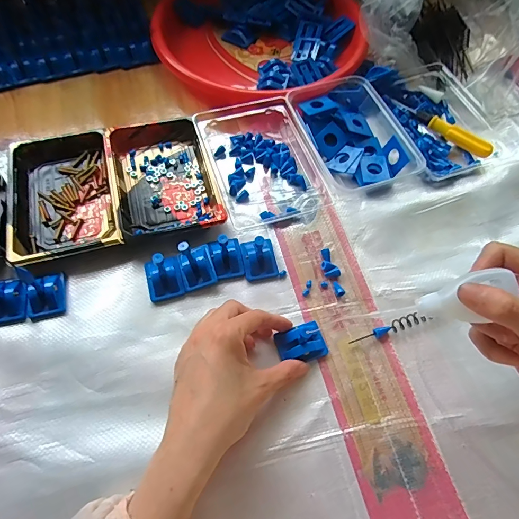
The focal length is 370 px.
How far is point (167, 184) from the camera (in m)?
0.407
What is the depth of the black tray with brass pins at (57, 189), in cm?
40.6
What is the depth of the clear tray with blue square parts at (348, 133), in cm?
44.9
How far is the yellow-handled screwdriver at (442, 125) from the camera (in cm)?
46.7
